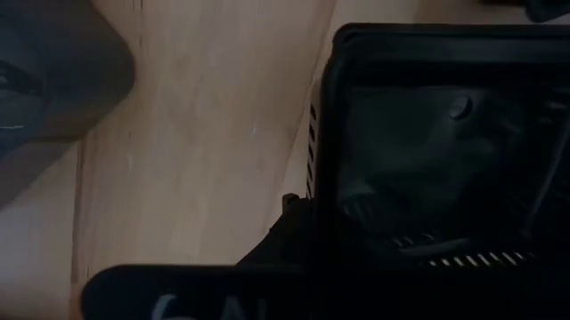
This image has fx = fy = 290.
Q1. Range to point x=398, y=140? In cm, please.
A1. 16.0

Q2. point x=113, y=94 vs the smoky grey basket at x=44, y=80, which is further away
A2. point x=113, y=94

